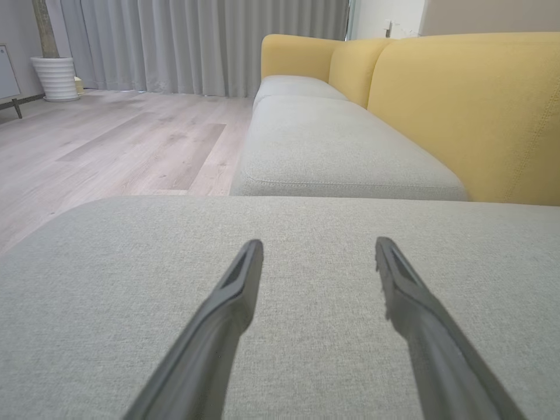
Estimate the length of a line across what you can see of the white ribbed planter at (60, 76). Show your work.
Physical size ≈ 27.9 cm
Edges: (40, 80), (74, 75)
Apparent size = √((74 − 40)² + (80 − 75)²) = 34 px
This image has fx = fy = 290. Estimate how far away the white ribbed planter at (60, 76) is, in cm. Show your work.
Distance = focal length × physical size ÷ apparent size = 290 × 27.9 ÷ 34 = 238.0 cm
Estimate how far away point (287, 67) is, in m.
2.55
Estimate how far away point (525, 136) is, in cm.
58.6
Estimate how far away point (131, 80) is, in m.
3.20
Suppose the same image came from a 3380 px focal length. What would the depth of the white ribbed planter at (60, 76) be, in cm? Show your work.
Distance = focal length × physical size ÷ apparent size = 3380 × 27.9 ÷ 34 = 2773.6 cm
